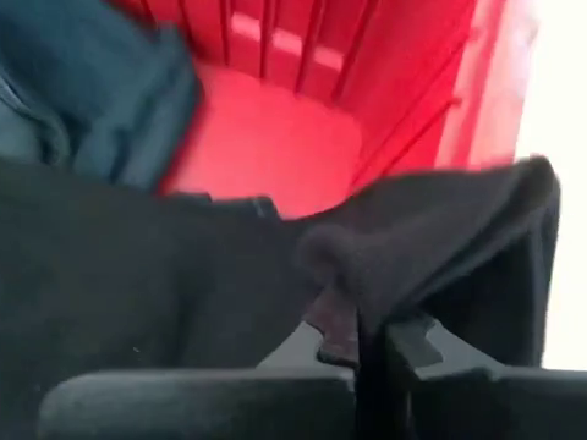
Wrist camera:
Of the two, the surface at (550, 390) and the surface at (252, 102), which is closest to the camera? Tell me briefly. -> The surface at (550, 390), I think.
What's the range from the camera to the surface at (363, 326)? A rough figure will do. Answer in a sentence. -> The depth is 81 mm.
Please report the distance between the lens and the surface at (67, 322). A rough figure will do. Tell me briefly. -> 238 mm or so.
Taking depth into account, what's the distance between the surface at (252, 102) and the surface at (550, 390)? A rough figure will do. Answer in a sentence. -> That's roughly 345 mm.
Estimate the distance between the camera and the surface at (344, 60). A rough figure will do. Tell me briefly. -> Somewhere near 302 mm.
